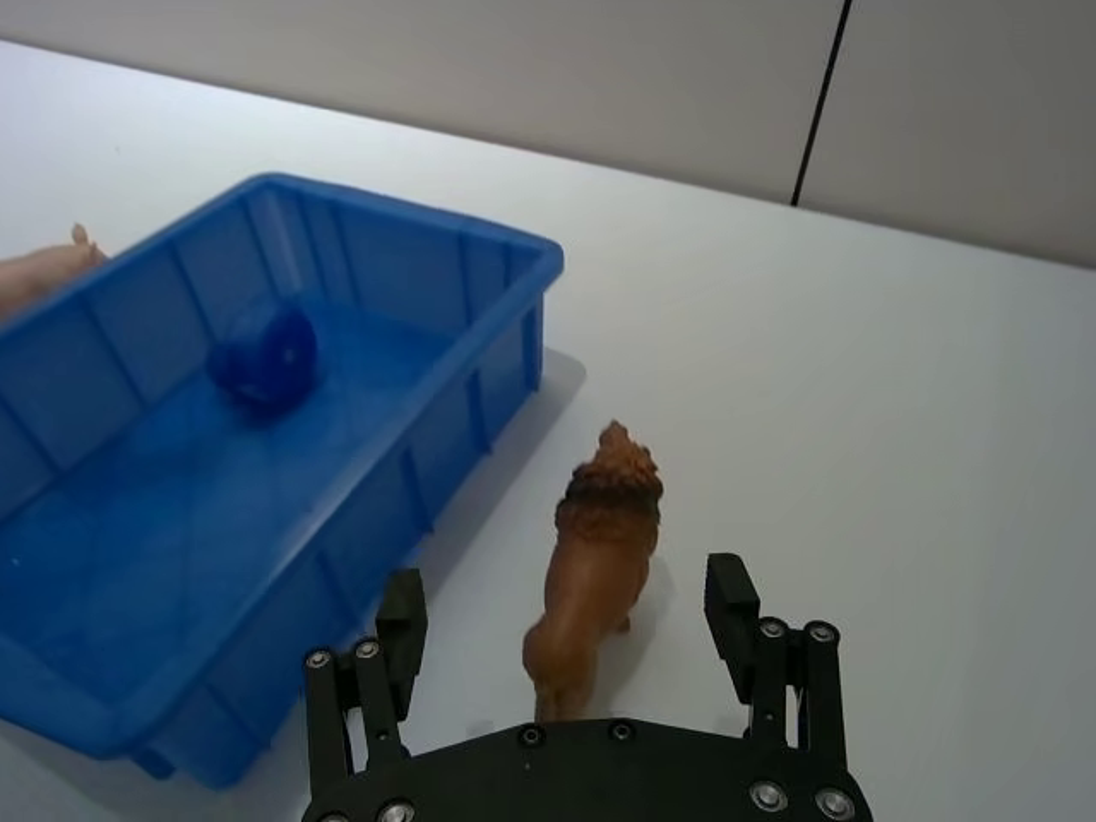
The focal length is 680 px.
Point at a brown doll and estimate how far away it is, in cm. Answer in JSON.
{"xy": [607, 512], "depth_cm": 20.7}
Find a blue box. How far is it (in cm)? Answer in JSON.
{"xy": [192, 540], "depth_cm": 27.2}
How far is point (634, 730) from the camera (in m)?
0.11
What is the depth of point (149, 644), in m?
0.24
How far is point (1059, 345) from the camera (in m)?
0.36
